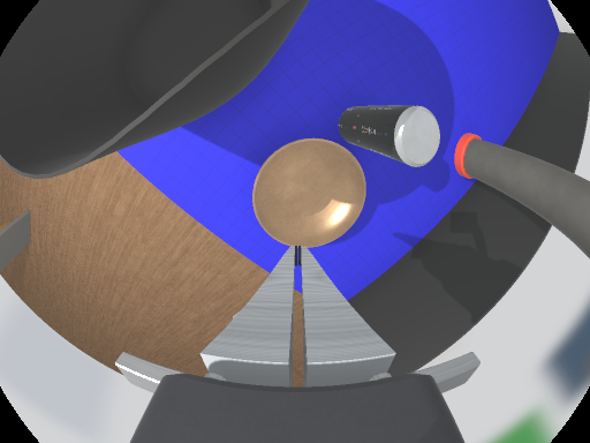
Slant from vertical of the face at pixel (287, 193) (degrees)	90°
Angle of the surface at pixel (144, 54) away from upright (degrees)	90°
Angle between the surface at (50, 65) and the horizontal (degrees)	86°
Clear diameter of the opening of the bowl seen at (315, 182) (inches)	5.6 inches
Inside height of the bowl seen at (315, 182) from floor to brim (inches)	1.4 inches
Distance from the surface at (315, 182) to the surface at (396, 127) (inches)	6.2 inches
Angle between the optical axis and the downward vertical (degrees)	29°
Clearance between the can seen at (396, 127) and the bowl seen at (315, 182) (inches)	0.5 inches
